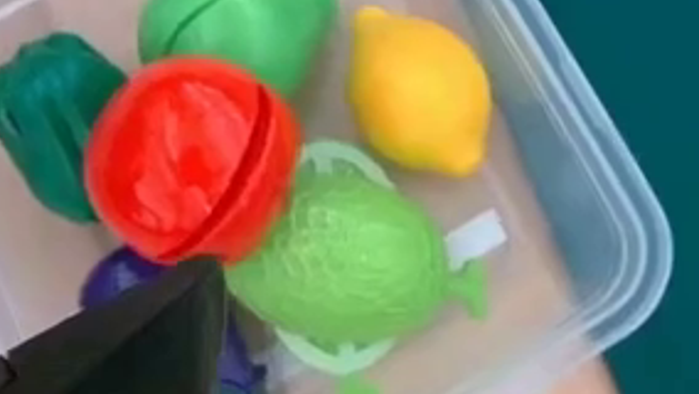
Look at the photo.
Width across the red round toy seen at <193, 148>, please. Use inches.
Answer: Roughly 1.9 inches.
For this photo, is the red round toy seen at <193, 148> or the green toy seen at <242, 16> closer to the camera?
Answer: The red round toy is nearer the lens.
